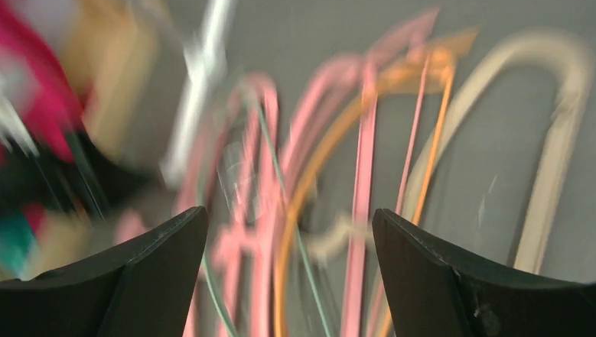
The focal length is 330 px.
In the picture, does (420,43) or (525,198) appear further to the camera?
(420,43)

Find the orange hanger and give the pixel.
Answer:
(286, 233)

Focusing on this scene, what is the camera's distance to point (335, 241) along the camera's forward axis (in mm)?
336

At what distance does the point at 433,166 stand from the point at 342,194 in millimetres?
93

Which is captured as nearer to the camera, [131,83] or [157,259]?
[157,259]

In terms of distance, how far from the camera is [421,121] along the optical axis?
0.332 m

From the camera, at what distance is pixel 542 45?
0.989 feet

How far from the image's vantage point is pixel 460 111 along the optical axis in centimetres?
31.6

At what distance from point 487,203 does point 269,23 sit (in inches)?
14.55

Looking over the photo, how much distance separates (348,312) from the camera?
306mm

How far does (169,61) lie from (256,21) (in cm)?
17.9

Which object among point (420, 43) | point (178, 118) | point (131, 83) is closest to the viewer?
point (420, 43)

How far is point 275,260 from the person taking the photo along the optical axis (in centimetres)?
35.4

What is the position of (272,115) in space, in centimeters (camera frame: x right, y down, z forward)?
(-3.2, -6.6, 42.0)

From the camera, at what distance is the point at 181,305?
0.117 metres

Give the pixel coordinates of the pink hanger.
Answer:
[360,180]

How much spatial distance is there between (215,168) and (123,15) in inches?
15.81

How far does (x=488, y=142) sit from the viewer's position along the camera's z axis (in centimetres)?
29.8

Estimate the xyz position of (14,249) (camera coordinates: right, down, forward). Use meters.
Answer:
(-0.444, 0.127, 0.506)
